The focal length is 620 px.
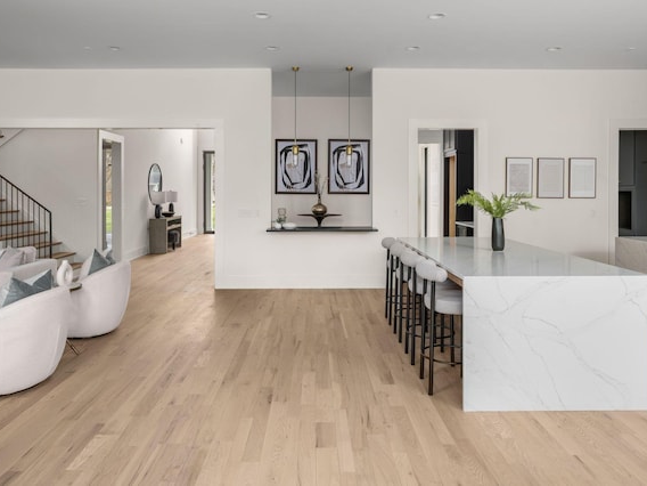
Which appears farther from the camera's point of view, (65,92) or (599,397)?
(65,92)

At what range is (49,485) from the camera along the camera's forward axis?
2.51m

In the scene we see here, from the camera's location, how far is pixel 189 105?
25.5 ft

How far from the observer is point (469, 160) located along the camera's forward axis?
374 inches

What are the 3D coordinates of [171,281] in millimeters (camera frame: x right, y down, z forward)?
(-2104, 528, 8645)

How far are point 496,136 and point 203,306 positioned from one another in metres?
4.14

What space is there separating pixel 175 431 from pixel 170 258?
8827mm

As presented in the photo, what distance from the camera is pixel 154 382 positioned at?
393cm

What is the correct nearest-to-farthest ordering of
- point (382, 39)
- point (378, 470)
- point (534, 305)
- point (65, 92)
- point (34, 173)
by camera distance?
point (378, 470), point (534, 305), point (382, 39), point (65, 92), point (34, 173)

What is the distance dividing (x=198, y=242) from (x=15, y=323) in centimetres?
1156

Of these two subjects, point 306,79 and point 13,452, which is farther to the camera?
point 306,79

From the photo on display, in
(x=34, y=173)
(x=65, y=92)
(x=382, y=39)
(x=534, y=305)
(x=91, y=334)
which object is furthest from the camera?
(x=34, y=173)

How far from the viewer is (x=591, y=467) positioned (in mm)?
2656

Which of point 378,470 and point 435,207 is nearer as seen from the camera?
point 378,470

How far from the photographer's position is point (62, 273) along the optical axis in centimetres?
444

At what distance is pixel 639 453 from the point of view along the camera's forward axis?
280 cm

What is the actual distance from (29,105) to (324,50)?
380 cm

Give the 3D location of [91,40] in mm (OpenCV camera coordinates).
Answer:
(-2353, -2053, 6350)

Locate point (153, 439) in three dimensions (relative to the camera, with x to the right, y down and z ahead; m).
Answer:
(-0.82, 0.94, 2.99)

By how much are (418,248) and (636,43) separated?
11.4 feet

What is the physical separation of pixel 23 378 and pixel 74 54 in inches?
177

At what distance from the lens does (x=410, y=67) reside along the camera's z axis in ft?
25.1

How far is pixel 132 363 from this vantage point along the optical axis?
4399 millimetres
